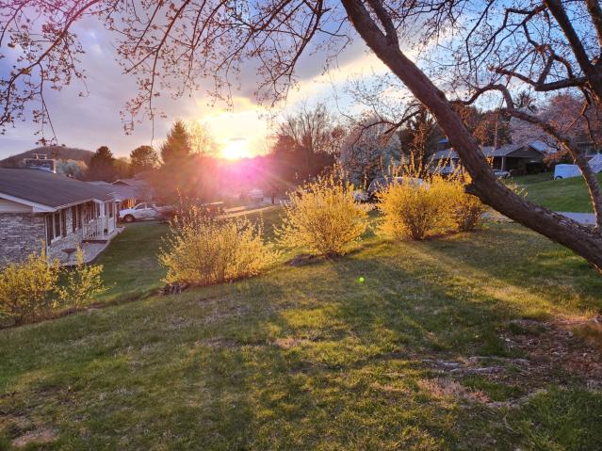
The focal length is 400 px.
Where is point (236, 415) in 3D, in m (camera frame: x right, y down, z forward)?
(-0.56, 1.66, 3.52)

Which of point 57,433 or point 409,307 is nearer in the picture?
point 57,433

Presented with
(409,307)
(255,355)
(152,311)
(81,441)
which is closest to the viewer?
(81,441)

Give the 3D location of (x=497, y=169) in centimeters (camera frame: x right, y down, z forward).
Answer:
(2328, -657, 4776)

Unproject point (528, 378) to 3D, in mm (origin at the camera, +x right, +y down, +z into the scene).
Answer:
(2111, 1422, 3738)

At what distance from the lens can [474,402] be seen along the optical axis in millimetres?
3369

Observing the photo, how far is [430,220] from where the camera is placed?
12.2 meters

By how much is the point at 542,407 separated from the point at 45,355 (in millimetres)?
6581

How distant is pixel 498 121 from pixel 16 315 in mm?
11441

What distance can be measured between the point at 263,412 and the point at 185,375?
1.42 m

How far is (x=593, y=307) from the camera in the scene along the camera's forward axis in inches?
216

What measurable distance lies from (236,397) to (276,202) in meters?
42.0

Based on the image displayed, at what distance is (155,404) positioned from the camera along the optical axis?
387 centimetres

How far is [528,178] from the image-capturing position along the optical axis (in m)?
43.4

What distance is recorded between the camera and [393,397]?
3591mm

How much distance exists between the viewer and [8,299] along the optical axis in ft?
30.0

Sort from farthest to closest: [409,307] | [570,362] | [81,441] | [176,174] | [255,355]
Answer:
[176,174] → [409,307] → [255,355] → [570,362] → [81,441]

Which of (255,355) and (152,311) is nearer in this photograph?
(255,355)

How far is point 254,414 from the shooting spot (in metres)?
3.52

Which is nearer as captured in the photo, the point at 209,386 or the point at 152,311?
the point at 209,386

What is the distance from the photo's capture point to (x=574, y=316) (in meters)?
5.21

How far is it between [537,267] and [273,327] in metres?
5.39

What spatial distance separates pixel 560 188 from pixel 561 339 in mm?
26262
